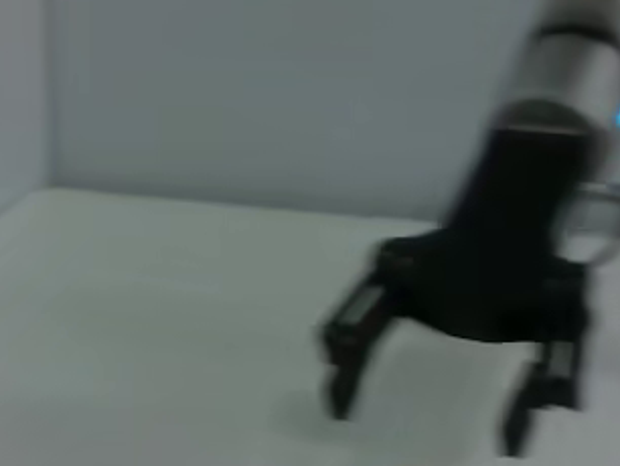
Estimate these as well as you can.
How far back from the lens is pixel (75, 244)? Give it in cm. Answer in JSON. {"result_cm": 87.8}
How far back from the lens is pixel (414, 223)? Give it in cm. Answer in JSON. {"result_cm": 95.2}
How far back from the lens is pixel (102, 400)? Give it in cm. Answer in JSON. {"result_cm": 65.3}
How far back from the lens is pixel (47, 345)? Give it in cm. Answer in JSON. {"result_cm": 71.3}
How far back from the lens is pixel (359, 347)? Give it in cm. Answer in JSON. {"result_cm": 50.6}
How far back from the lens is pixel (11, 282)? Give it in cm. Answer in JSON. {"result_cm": 80.1}
